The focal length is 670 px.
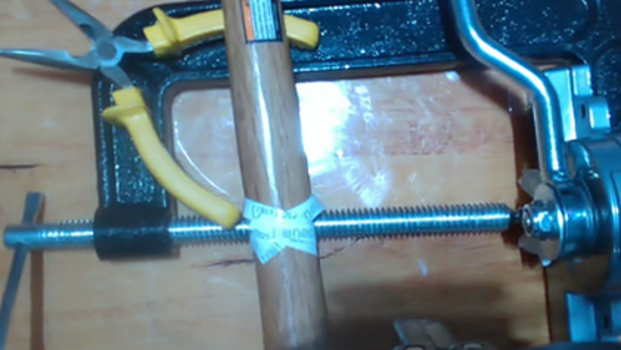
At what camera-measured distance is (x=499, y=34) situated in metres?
0.354

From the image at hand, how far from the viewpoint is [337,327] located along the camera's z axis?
1.190 feet

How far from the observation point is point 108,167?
0.351 m

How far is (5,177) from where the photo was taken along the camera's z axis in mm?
367

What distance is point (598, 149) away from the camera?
0.292 m

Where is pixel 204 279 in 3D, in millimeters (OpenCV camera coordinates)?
(-58, 57, 364)

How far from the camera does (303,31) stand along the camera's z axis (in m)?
0.343

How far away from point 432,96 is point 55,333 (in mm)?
243

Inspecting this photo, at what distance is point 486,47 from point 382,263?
126mm

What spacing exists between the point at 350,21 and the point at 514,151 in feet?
0.371

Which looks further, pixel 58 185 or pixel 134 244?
pixel 58 185

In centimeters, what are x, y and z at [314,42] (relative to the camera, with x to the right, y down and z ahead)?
(0.2, -6.9, 34.6)

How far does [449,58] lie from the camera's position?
0.350 m

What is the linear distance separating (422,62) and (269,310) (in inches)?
5.90

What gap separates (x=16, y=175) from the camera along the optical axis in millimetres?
367

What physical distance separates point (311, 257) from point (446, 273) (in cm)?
8.4

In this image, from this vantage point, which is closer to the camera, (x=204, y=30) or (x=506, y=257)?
(x=204, y=30)

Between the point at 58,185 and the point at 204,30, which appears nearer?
the point at 204,30

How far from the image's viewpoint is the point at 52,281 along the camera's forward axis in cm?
36.5

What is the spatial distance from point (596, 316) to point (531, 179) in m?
0.073

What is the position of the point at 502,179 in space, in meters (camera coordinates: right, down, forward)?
(0.104, 0.002, 0.364)
